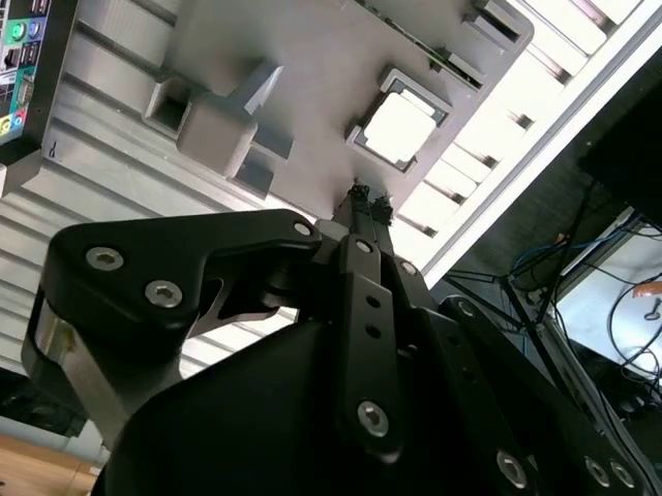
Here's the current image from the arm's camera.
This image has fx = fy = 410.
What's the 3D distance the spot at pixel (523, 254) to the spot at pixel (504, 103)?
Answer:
~122.6cm.
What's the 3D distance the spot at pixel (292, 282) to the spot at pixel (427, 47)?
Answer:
~23.6cm.
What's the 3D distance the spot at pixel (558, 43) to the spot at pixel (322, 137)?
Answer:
~18.4cm.
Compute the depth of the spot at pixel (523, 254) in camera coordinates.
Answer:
~140.9cm.
